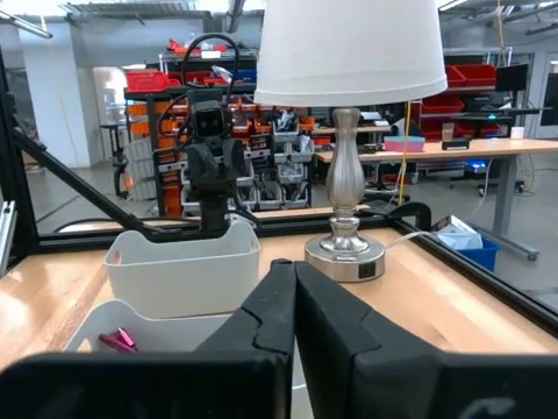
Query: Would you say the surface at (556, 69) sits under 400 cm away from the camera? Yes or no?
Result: No
